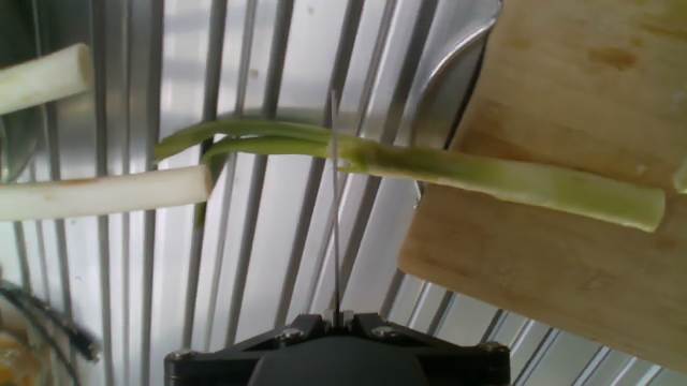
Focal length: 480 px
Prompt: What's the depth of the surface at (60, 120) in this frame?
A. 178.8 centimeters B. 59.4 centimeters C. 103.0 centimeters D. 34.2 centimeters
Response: D

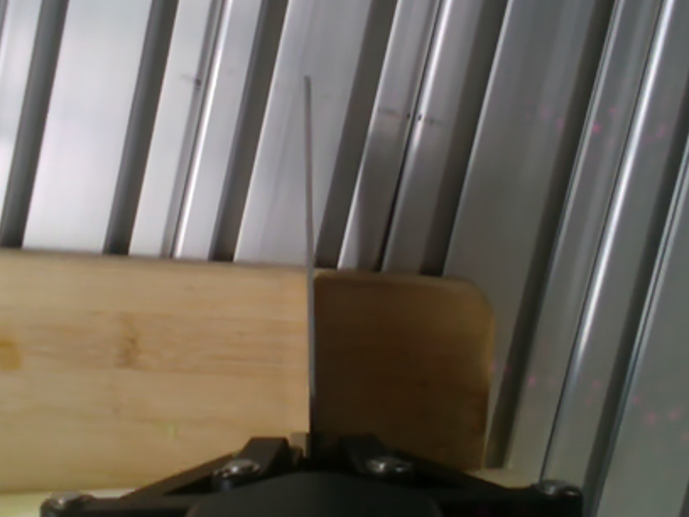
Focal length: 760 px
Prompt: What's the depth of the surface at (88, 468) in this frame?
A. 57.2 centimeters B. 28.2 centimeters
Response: B

